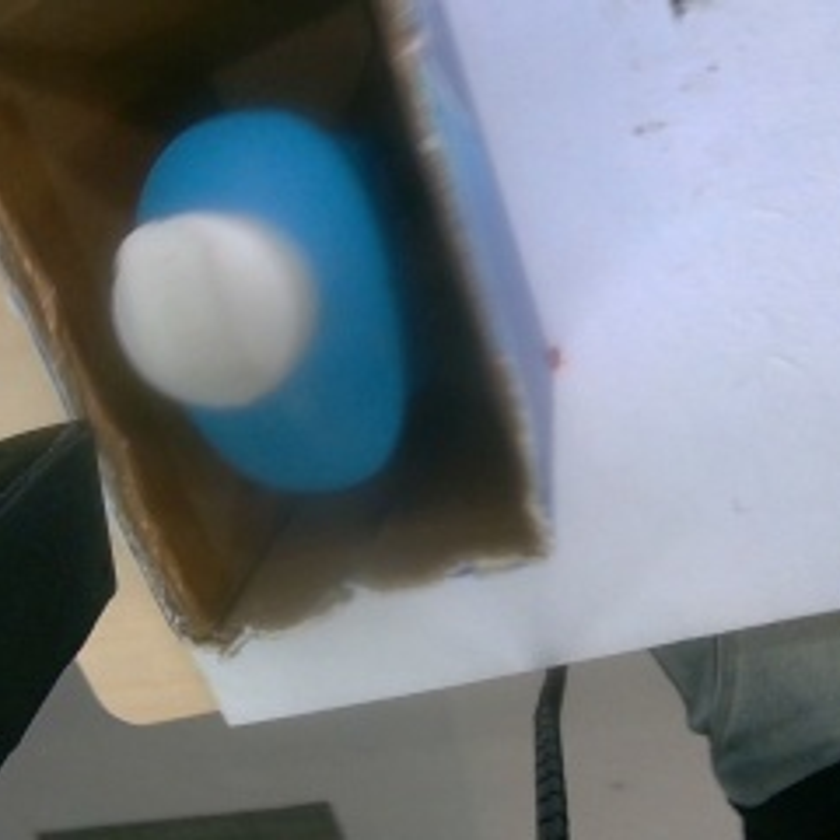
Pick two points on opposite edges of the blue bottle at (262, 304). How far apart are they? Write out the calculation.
True size ≈ 5.5 cm
Edges: (115, 330), (394, 281)
Size in the image = sqrt((394 - 115)^2 + (330 - 281)^2) = 283 px
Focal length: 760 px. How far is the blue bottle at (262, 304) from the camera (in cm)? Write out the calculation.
Distance = focal length * true size / size in the image = 760 * 5.5 / 283 = 14.8 cm
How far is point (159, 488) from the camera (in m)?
0.19
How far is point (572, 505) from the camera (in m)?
0.33
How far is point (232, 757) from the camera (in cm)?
126.9
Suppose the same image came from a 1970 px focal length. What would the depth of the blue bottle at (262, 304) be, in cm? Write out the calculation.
Distance = focal length * true size / size in the image = 1970 * 5.5 / 283 = 38.3 cm
